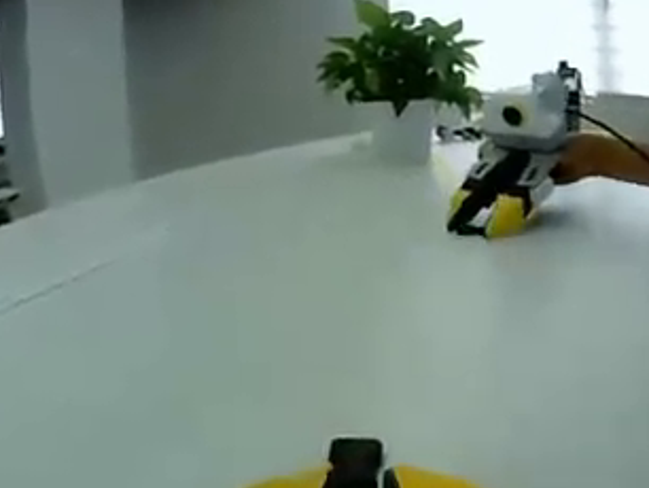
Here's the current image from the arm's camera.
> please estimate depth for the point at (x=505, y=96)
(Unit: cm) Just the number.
41.1
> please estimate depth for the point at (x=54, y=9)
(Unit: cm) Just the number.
206.2
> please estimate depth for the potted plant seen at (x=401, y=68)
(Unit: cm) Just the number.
89.7
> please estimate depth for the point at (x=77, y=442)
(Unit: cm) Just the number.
17.0
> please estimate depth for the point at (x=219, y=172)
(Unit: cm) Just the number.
99.9
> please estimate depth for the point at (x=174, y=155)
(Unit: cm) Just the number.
319.3
